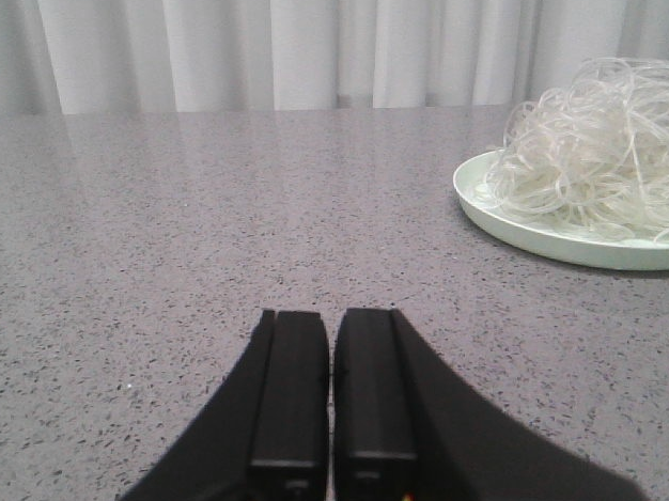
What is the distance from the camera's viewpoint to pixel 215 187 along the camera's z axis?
434 mm

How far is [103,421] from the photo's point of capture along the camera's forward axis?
20.7 centimetres

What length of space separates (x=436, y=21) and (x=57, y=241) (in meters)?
0.533

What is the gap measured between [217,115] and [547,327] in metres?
0.520

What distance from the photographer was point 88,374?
0.231m

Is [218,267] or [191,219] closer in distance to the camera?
[218,267]

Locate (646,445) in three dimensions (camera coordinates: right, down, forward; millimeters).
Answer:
(110, 69, 189)

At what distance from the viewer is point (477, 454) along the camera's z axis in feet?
0.221

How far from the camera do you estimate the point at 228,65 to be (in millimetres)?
685

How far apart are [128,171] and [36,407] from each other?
0.992ft

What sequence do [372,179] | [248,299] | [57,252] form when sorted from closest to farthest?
[248,299] → [57,252] → [372,179]

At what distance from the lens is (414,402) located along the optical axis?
0.276ft

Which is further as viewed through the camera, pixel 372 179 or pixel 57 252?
pixel 372 179

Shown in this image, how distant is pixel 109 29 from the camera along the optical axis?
0.677 m

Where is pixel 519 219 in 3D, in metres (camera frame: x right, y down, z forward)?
(0.114, -0.019, 0.324)

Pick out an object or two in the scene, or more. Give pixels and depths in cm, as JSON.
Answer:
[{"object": "shallow pale green round plate", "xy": [546, 239], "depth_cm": 29.7}]

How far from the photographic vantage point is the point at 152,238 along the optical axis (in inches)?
13.73

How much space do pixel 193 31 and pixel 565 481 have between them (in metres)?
0.687
